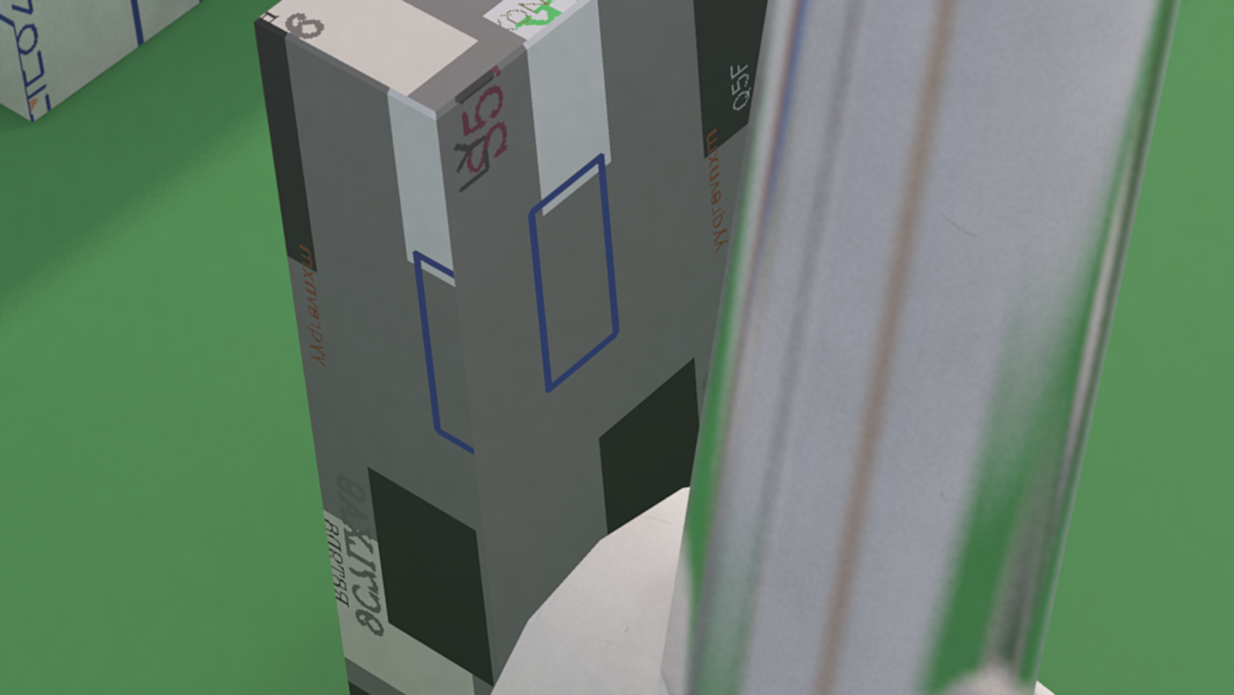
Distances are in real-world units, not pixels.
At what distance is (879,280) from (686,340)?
0.644 ft

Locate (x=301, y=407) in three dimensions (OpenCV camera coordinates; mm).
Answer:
(-60, 11, 1024)

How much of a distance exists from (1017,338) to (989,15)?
0.052m

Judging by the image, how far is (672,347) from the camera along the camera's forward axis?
89.8 cm

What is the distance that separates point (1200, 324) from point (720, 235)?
0.162 m

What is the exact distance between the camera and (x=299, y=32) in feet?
2.728

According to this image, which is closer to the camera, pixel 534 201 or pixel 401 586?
pixel 534 201

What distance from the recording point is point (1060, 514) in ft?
2.438

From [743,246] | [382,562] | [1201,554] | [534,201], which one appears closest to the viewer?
[743,246]

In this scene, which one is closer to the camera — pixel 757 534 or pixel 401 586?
pixel 757 534

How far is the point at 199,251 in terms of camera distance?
3.470 feet

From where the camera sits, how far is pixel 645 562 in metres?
0.782

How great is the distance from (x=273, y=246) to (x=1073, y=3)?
39.8 cm

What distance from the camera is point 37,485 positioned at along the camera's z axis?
3.323 ft

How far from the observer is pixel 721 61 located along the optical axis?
871mm

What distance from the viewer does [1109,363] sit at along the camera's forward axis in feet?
3.341

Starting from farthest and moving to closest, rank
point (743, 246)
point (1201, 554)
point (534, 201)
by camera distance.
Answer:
point (1201, 554) → point (534, 201) → point (743, 246)

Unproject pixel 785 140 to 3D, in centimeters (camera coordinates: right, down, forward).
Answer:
(2.2, -2.7, 70.6)

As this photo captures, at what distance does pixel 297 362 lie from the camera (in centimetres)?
103.3

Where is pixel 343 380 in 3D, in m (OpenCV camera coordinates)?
(-0.045, 0.005, 0.880)

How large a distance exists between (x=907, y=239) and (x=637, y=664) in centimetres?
10.0

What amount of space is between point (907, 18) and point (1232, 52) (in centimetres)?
40.8
